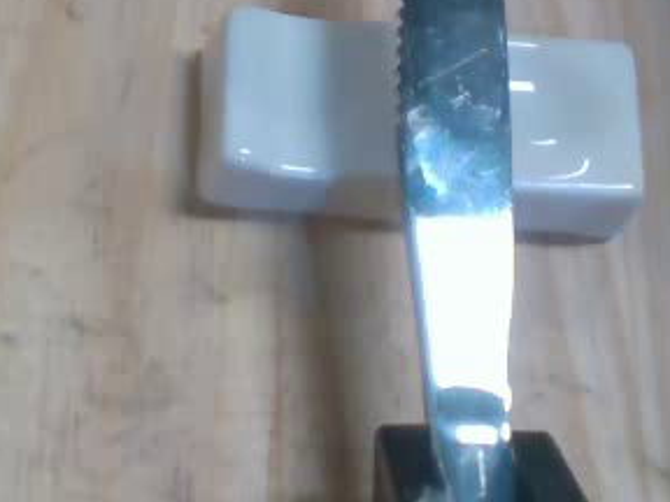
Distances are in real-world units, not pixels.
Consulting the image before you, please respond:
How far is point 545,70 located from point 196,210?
65 mm

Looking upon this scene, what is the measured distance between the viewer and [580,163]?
0.244 m

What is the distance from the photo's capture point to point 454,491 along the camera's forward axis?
0.171 meters

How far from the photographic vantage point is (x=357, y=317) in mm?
244

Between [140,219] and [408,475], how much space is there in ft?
0.293

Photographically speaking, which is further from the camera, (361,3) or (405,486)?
(361,3)

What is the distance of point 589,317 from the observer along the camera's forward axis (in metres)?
0.254

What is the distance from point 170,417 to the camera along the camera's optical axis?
23.0 cm

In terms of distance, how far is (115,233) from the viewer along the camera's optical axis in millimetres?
240

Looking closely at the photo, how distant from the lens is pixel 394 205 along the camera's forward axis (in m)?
0.244

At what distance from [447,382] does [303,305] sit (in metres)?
0.068

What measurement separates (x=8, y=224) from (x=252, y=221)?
4.2 cm

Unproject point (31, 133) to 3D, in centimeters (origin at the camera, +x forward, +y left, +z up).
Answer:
(24.4, 5.3, 2.1)

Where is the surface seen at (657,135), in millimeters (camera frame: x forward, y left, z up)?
(271, -60, 22)

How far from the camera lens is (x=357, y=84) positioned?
24.2 centimetres

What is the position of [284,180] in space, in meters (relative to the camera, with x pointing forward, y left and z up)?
(0.237, 0.008, 0.012)

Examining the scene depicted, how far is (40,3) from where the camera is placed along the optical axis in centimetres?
25.5

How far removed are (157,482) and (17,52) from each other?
0.082 meters

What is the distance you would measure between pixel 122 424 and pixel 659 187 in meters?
0.110
